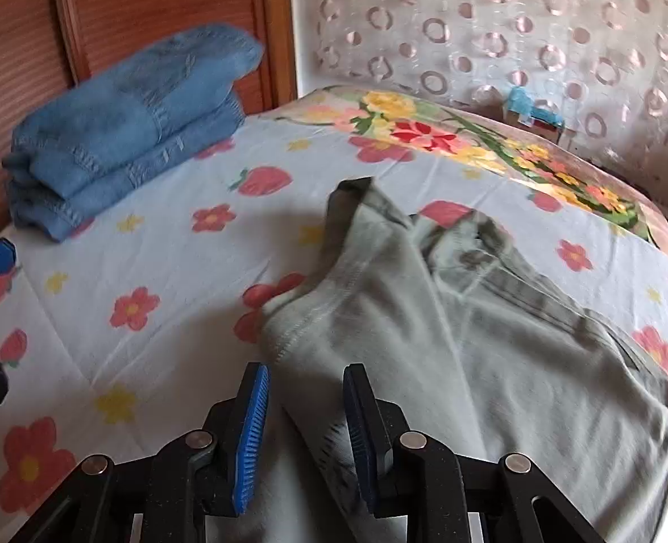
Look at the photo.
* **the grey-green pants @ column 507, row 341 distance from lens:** 17.9 centimeters.
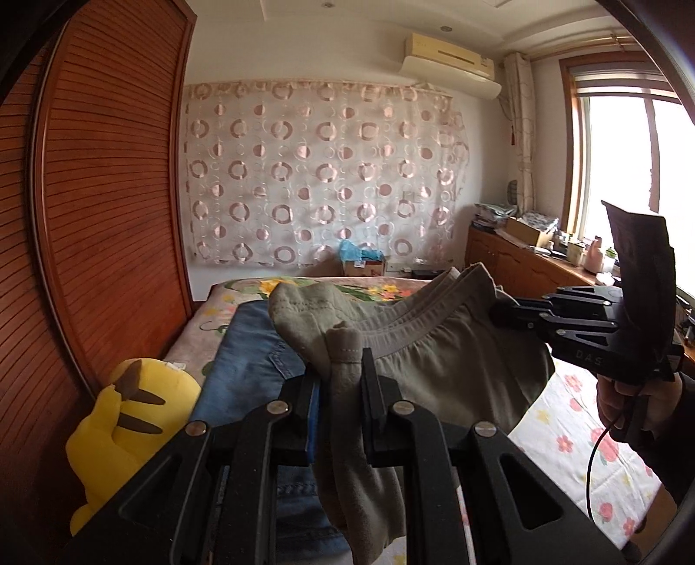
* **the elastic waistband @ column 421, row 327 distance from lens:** 16.9 centimeters.
